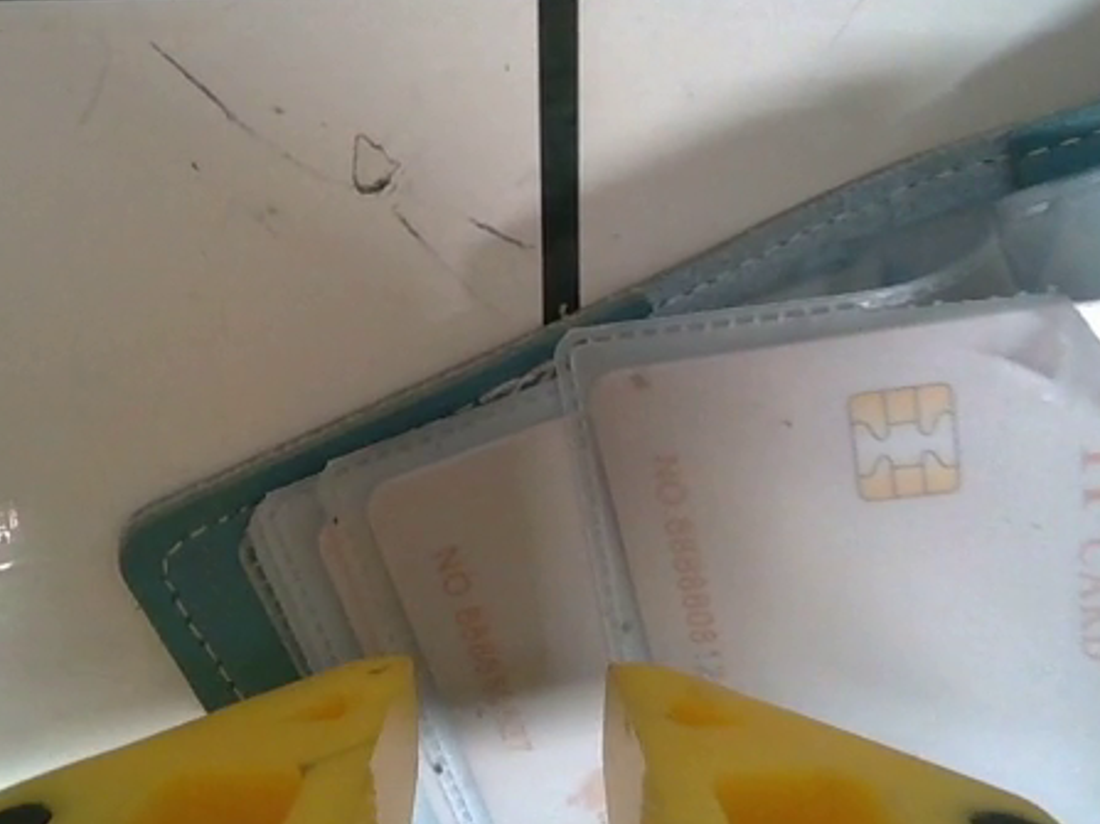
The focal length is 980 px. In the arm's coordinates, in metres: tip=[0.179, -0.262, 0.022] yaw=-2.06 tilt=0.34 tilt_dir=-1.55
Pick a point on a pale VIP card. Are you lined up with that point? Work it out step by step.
Pale VIP card: pixel (899, 532)
Going straight down, the gripper lands at: (496, 674)
Gap right in the image: about 0.036 m
Gap up in the image: about 0.018 m
Image right, in the arm's axes = (cos(yaw), sin(yaw)) = (cos(-2.06), sin(-2.06)) = (-0.470, -0.883)
Image up, in the arm's axes = (-sin(yaw), cos(yaw)) = (0.883, -0.470)
Move = gap right * image right + gap up * image up = 0.036 * (-0.470, -0.883) + 0.018 * (0.883, -0.470) = (-0.001, -0.040) m
Goal = tip + move = (0.179, -0.262) + (-0.001, -0.040) = (0.178, -0.302) m
Distance to move = sqrt((-0.001)^2 + (-0.040)^2) = 0.040 m
Lined up (within 0.02 m)? 0.040 >= 0.02, so no
